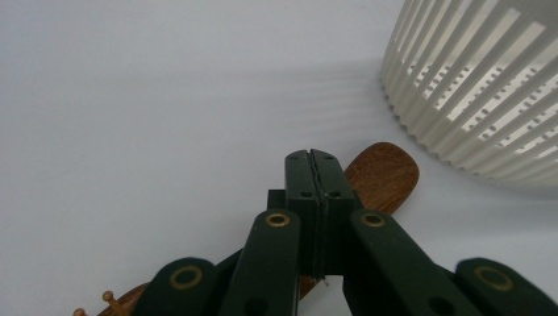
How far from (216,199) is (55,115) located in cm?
10.8

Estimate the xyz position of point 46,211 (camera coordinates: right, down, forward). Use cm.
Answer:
(-11.1, 2.5, 13.5)

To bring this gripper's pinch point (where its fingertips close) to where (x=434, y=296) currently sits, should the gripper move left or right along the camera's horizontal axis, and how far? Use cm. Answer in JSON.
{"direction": "right", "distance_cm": 1.7}

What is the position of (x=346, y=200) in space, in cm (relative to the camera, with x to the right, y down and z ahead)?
(1.7, 1.1, 7.4)

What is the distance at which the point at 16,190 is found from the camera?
14.0 cm

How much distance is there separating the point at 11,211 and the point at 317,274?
0.149 metres

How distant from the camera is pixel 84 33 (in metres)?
0.194

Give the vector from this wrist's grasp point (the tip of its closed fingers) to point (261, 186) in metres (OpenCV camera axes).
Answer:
(-0.019, 0.007, 0.033)

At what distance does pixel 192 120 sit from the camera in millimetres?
164

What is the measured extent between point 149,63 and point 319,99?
111mm

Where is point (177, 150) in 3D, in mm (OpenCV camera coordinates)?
(-55, -4, 154)

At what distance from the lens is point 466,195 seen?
14.9 centimetres

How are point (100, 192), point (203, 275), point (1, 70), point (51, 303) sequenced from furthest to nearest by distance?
point (1, 70) > point (100, 192) > point (51, 303) > point (203, 275)

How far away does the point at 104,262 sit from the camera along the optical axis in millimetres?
126

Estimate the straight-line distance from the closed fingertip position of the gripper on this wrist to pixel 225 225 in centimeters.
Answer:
4.9

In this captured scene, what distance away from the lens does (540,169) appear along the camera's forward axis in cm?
13.2

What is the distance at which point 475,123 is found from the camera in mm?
128

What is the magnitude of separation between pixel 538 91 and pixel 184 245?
159mm

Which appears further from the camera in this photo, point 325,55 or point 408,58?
point 325,55

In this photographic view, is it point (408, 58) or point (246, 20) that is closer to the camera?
point (408, 58)

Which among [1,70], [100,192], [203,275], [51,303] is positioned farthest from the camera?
[1,70]

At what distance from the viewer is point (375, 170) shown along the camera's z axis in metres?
0.134

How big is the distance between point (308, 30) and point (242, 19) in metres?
0.049

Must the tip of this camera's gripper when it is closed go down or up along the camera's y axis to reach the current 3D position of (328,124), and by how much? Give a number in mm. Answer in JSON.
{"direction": "up", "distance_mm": 27}

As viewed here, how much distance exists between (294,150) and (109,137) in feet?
0.333

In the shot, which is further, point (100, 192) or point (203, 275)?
point (100, 192)

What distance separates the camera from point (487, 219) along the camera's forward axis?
14.3cm
